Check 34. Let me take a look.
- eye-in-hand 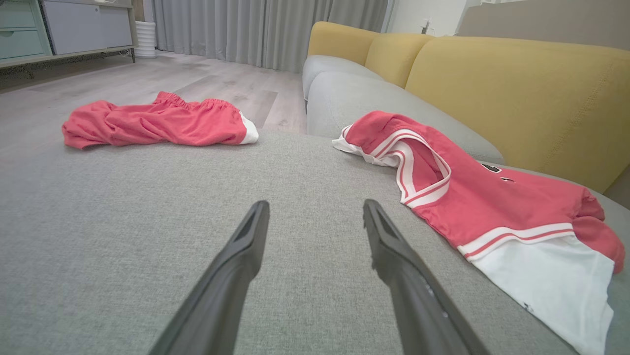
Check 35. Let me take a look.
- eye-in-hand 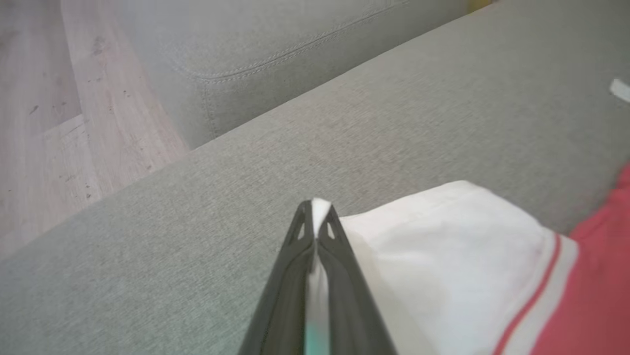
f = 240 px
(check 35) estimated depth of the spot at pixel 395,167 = 16.3 centimetres.
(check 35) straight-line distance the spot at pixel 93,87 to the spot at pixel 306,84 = 89.1 centimetres.
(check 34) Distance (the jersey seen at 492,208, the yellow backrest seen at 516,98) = 70.8 centimetres.
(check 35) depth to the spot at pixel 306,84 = 33.5 centimetres.
